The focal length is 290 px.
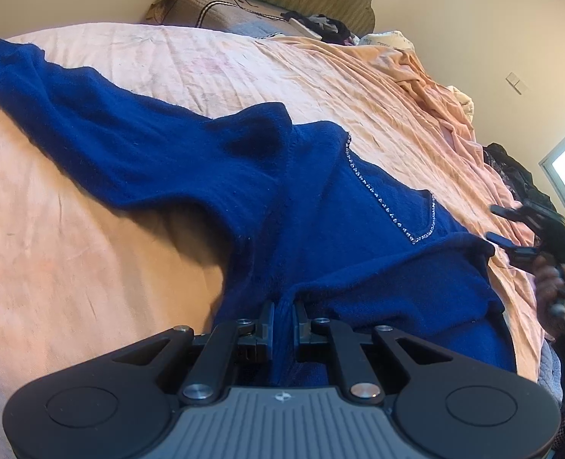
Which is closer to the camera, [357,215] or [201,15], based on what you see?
[357,215]

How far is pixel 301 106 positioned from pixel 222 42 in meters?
0.18

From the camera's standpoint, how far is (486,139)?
1.73m

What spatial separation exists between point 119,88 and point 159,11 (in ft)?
3.41

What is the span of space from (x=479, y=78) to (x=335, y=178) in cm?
228.4

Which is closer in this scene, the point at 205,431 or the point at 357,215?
the point at 205,431

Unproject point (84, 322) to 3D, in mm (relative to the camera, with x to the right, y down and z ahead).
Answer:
(-91, 42, 104)

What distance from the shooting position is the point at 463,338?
24.4 centimetres

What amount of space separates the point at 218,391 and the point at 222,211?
10.6cm

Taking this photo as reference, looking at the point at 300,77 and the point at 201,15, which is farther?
the point at 201,15

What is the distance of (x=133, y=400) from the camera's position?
0.163 ft

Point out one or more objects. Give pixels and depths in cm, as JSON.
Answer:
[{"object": "peach bedsheet", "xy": [76, 260], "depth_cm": 11.7}, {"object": "blue knit sweater", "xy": [317, 198], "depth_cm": 22.4}]

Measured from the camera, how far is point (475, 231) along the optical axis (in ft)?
1.42

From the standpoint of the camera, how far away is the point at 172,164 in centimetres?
17.8

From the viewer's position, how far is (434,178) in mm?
492

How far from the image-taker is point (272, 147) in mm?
208

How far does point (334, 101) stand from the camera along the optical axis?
0.43 metres

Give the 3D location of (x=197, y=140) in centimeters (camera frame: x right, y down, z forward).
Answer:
(-6.5, -6.9, 20.6)
